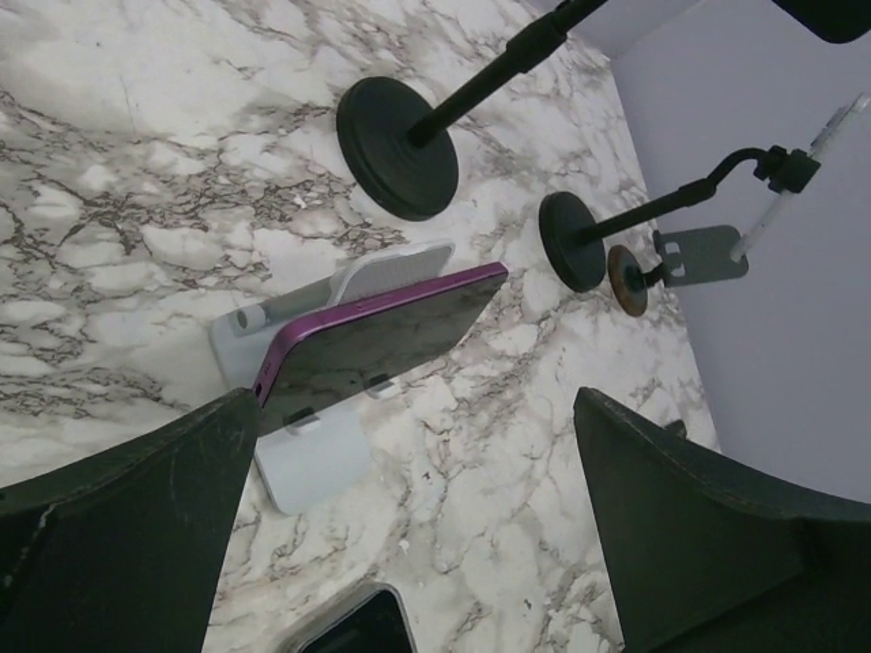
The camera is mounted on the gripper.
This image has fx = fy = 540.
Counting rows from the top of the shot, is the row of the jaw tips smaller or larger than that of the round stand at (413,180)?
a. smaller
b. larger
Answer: b. larger
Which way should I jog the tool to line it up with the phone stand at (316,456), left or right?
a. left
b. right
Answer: a. left
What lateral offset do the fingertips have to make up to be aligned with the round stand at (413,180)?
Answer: left by 13 mm
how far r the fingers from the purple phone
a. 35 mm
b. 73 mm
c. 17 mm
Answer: b. 73 mm
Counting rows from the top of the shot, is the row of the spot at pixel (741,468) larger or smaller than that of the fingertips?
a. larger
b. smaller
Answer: a. larger
